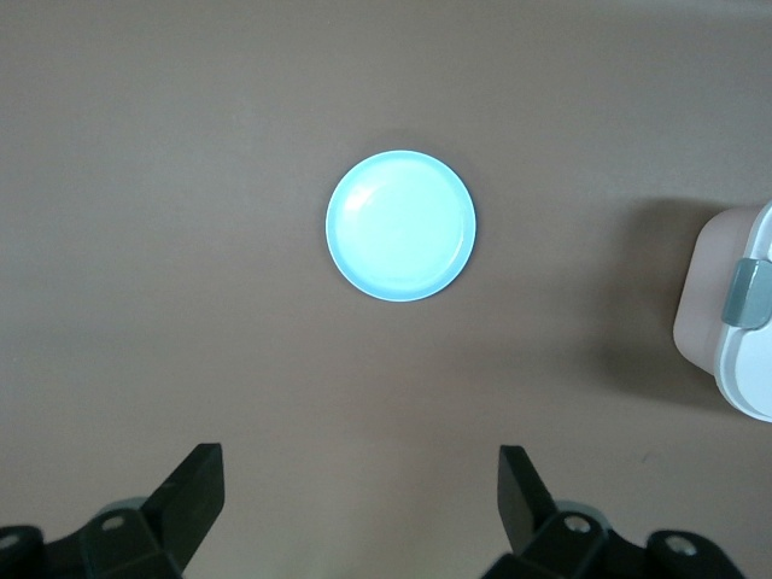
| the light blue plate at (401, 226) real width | 185 mm |
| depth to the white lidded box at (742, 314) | 434 mm |
